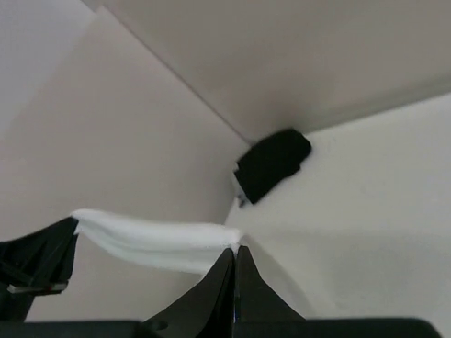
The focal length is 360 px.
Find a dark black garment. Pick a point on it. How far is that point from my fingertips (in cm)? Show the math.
Where the fingertips would meet: at (236, 256), depth ≈ 14.9 cm
Dark black garment: at (272, 163), depth ≈ 95.0 cm
Ahead = object depth - fingertip depth = 95.0 - 14.9 = 80.1 cm
Right of the fingertips ≈ 6.7 cm
Down from the fingertips ≈ -14.0 cm
Total distance = √(ahead² + right² + down²) = √(80.1² + 6.7² + (-14.0)²) = 81.6 cm
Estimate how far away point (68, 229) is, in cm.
41.8
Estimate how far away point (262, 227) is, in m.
0.89
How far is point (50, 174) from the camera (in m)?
0.78
